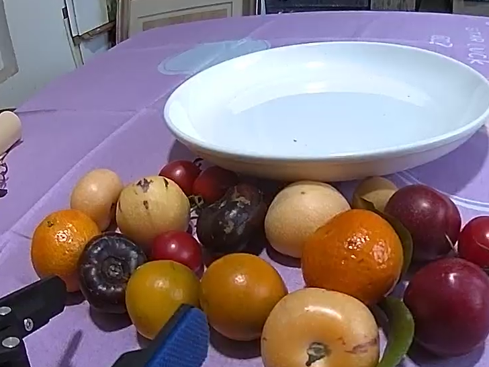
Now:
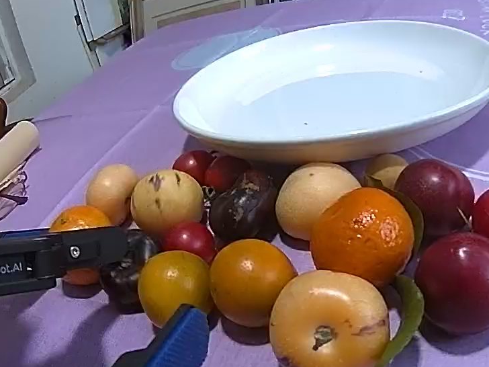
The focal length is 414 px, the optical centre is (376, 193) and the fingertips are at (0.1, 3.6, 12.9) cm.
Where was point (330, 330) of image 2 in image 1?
[323, 347]
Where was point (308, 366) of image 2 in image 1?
out of view
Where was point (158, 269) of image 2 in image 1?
[147, 278]
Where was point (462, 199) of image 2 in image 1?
[450, 226]
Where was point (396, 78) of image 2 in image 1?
[385, 101]
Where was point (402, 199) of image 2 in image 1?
[393, 223]
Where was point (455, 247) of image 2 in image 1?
[445, 271]
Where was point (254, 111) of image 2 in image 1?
[244, 123]
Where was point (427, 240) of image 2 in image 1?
[416, 263]
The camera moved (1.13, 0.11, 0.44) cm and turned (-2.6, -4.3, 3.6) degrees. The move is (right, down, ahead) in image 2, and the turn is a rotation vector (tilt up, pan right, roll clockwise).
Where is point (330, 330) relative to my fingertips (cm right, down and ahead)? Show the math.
Match in image 1: (323, 347)
Lens distortion: small
Corrected for the turn = (323, 347) rotated by (2.6, 4.3, -3.6) degrees = (364, 327)
Parallax in x = 364 − 330 = 34 px
Pixels from centre = 364 − 376 = -12 px
Depth = (focal length × move right − pixels from centre × move ahead) ÷ parallax = (414 × 1.13 − (-12) × 0.44) ÷ 34 = (467.82 − (-5.28)) ÷ 34 = 473.1 ÷ 34 = 13.9 cm
Right of the camera ≈ -1.6 cm
Down from the camera ≈ 4.8 cm
Offset = (right, down, depth) − fingertips = (-1.6, 4.8, 13.9) − (0.1, 3.6, 12.9) = (-1.7, 1.2, 1.0) cm
Would the fingertips close on that exact spot? maybe
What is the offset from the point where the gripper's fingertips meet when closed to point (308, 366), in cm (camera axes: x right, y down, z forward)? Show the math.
Match in image 1: out of view, so can't triangulate
Depth by eye ≈ 13.5 cm
Right of the camera ≈ -2.4 cm
Down from the camera ≈ 6.1 cm
Offset = (right, down, depth) − fingertips = (-2.4, 6.1, 13.5) − (0.1, 3.6, 12.9) = (-2.5, 2.5, 0.6) cm
Would the fingertips close on that exact spot? no
